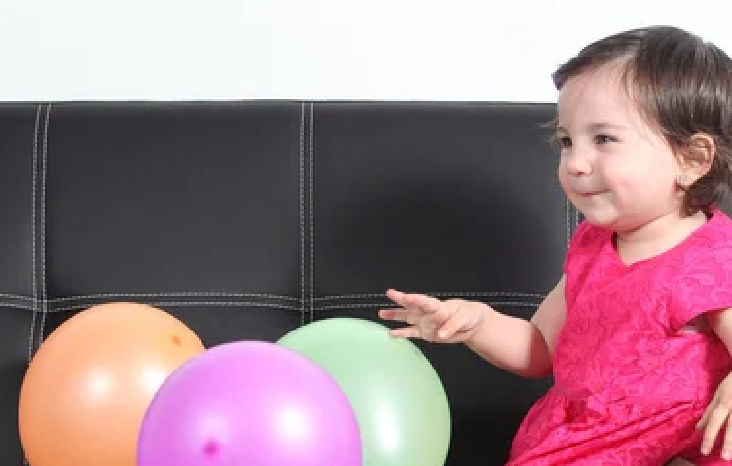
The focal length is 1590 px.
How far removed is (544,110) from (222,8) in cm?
79

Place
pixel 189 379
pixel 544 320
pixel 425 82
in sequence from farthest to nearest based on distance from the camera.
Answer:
pixel 425 82 > pixel 544 320 > pixel 189 379

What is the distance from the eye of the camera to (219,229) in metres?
2.44

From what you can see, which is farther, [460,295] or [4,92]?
[4,92]

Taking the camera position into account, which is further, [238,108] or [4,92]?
[4,92]

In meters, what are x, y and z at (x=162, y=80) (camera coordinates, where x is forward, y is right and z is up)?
(3.01, -0.38, 0.29)

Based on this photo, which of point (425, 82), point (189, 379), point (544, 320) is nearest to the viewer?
point (189, 379)

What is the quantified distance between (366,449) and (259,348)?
28 cm

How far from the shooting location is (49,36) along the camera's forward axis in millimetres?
3021

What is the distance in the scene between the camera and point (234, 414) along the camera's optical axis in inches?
67.0

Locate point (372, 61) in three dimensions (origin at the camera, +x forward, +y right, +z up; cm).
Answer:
(299, 1, 32)

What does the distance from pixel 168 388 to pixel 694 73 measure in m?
0.80

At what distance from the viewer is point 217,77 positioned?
3010mm

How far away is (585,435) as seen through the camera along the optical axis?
205 centimetres

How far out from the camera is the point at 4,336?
7.96 feet

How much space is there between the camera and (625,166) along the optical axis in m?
2.04

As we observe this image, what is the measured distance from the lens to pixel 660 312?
203cm

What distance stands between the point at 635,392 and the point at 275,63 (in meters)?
1.22

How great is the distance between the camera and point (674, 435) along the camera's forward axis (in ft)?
6.58

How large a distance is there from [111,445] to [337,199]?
21.2 inches

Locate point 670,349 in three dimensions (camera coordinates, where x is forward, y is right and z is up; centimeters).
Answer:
(203, 39, -15)

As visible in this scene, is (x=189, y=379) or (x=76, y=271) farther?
(x=76, y=271)

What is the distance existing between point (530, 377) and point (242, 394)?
69 centimetres
